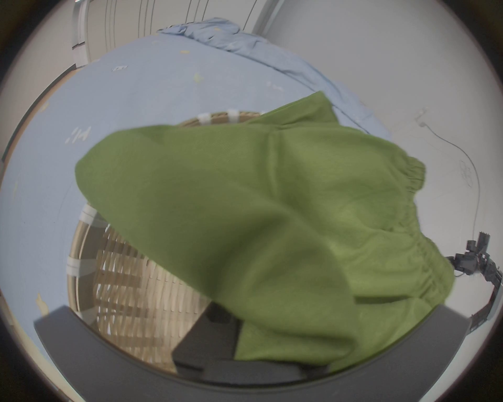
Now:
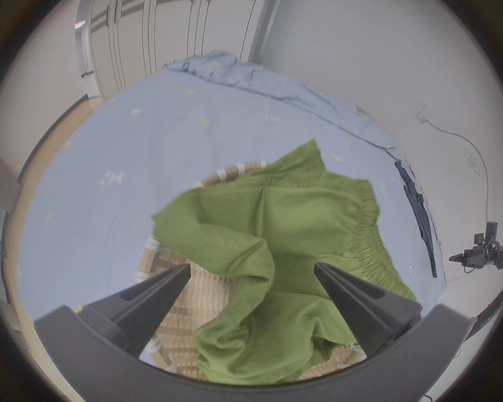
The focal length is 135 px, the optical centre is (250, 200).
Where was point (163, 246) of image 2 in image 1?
[101, 217]
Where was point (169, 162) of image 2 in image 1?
[145, 118]
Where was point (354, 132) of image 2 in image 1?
[355, 119]
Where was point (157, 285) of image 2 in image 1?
on the gripper
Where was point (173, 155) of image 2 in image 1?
[151, 110]
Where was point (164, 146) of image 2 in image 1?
[143, 100]
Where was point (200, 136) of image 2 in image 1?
[188, 93]
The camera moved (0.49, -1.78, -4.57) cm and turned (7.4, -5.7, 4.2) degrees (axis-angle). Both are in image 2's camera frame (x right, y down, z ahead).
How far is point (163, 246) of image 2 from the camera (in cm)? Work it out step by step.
Same point in image 1: (101, 217)
Lens distortion: too large to triangulate
Depth: about 9.7 cm
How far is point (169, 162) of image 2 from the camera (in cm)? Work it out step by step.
Same point in image 1: (145, 118)
Lens distortion: too large to triangulate
Depth: about 21.6 cm
